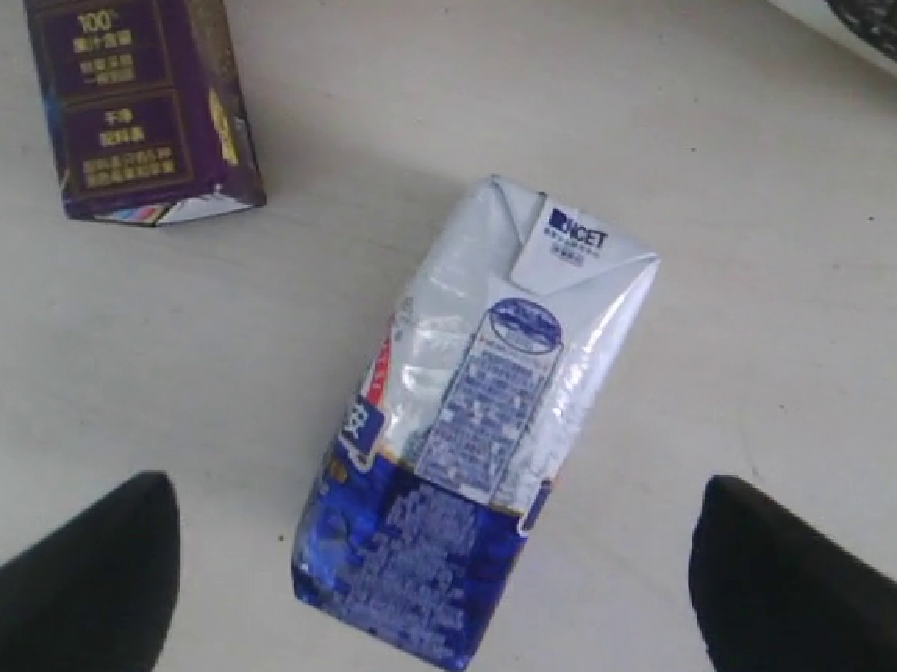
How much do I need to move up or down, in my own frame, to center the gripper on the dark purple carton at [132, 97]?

up: 6.0cm

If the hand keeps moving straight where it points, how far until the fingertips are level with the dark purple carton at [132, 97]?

6.4cm

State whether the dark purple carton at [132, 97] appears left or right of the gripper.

left

